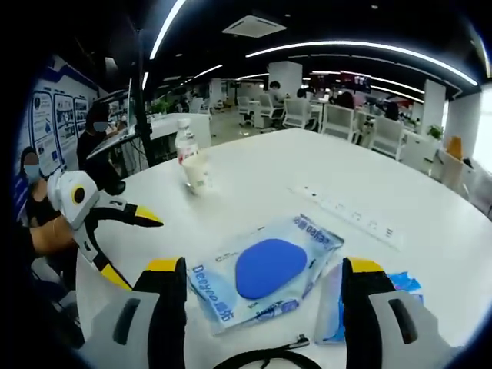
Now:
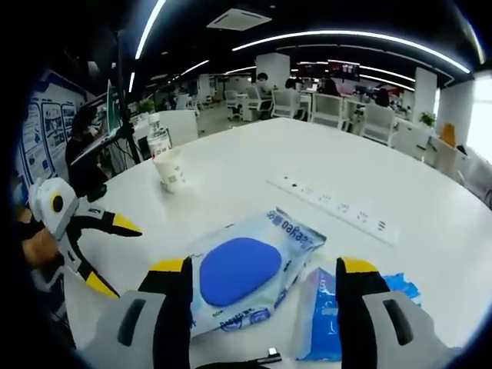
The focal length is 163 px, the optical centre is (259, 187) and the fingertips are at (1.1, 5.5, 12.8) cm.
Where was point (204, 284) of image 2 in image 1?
[240, 279]
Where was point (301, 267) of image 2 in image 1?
[324, 264]
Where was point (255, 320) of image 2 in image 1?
[286, 309]
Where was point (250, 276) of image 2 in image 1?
[280, 272]
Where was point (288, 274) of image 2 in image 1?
[314, 271]
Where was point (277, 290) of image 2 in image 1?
[304, 284]
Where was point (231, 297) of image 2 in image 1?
[263, 290]
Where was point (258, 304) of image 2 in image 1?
[288, 296]
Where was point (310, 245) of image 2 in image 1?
[331, 246]
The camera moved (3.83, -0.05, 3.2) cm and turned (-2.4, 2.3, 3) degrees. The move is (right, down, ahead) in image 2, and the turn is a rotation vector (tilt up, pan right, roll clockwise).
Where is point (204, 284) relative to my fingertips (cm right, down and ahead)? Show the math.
Match in image 1: (240, 279)
Lens distortion: too large to triangulate
Estimated depth ~ 16.1 cm
Right of the camera ~ -6.5 cm
Down from the camera ~ 11.5 cm
From the fingertips = (right, down, depth) - fingertips = (-6.5, 11.5, 16.1) - (1.1, 5.5, 12.8) = (-7.6, 6.0, 3.3) cm
Between the fingers? no
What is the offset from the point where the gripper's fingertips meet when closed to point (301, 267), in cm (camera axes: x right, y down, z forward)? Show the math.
Match in image 1: (324, 264)
Lens distortion: too large to triangulate
Estimated depth ~ 18.1 cm
Right of the camera ~ 5.3 cm
Down from the camera ~ 10.0 cm
From the fingertips = (right, down, depth) - fingertips = (5.3, 10.0, 18.1) - (1.1, 5.5, 12.8) = (4.2, 4.5, 5.3) cm
Between the fingers? no
